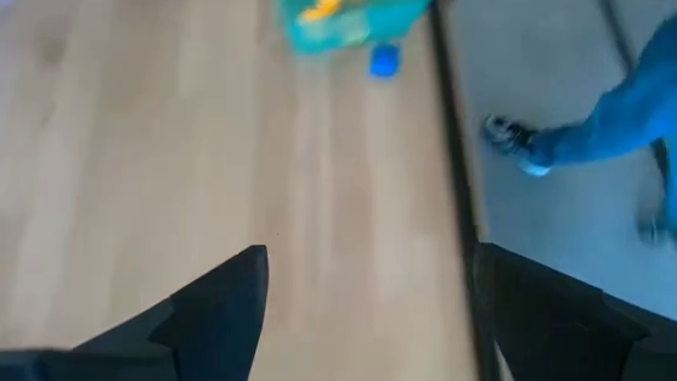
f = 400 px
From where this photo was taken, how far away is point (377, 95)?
522 millimeters.
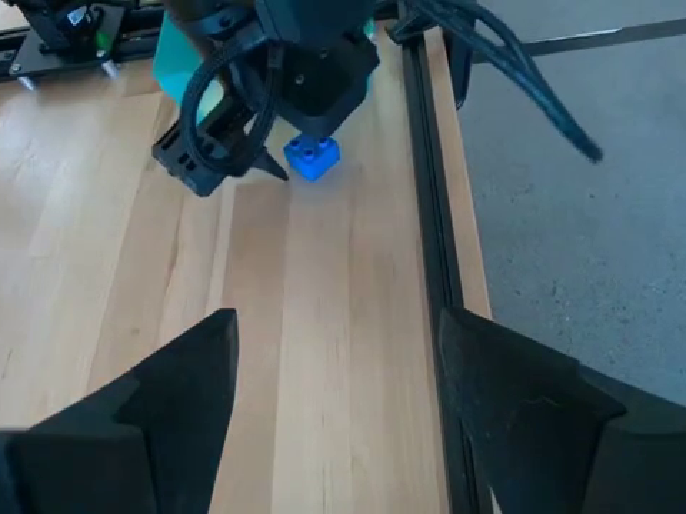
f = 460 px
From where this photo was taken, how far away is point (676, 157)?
1241 millimeters.
